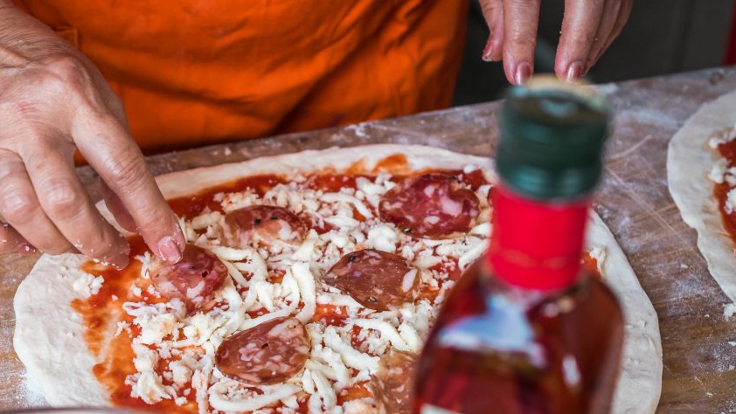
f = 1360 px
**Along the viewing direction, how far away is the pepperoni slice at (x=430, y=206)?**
~75.6 cm

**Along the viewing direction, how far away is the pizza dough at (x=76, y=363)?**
~66.8 cm

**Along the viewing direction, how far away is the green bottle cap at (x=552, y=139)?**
~40.9 cm

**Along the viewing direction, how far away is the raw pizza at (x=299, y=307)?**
~70.3 cm

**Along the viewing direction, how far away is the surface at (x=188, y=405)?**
~64.8 cm

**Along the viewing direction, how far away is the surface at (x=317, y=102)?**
~89.4 cm

